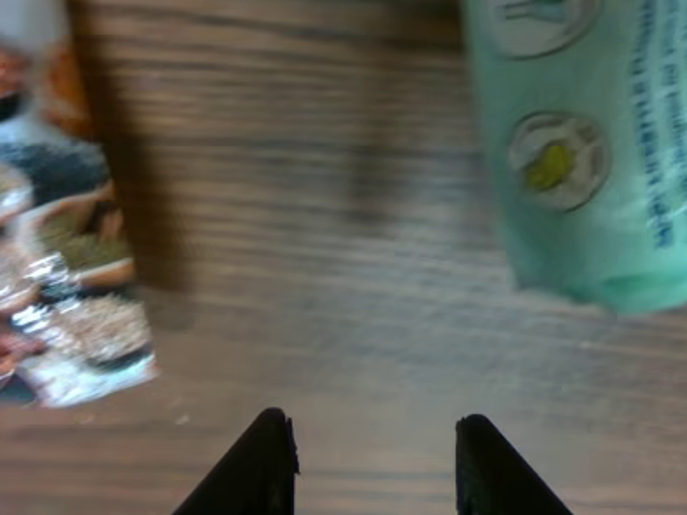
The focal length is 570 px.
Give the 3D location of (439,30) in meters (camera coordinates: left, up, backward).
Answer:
(-0.016, 0.037, -0.089)

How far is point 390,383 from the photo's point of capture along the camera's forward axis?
140 millimetres

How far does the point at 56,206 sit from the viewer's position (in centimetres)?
10.0

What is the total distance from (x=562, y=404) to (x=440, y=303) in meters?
0.041

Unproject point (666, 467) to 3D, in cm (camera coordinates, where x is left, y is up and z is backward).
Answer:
(-8.1, -5.2, -13.6)

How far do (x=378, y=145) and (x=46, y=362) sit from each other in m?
0.079

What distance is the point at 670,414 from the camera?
0.412ft

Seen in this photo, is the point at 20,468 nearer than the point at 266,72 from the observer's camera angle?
No

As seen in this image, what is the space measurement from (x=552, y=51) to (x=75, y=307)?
0.093 m

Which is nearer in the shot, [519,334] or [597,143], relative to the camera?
[597,143]

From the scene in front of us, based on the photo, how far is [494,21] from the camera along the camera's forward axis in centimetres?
6.4

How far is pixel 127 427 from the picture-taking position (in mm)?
175

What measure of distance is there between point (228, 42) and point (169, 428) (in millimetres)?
118

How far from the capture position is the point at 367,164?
0.348 feet

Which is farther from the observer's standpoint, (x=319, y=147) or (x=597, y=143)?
(x=319, y=147)

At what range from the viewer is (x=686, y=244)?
65mm

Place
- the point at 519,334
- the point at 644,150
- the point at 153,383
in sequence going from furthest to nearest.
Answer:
1. the point at 153,383
2. the point at 519,334
3. the point at 644,150

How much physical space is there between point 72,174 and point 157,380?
7.5cm

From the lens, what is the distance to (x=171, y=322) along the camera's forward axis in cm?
14.4

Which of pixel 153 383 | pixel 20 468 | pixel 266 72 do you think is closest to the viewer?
pixel 266 72

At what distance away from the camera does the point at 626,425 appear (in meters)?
0.130

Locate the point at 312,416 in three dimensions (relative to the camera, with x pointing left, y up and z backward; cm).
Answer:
(0.8, -4.2, -15.3)

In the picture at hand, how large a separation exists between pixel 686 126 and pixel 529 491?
4.6 centimetres
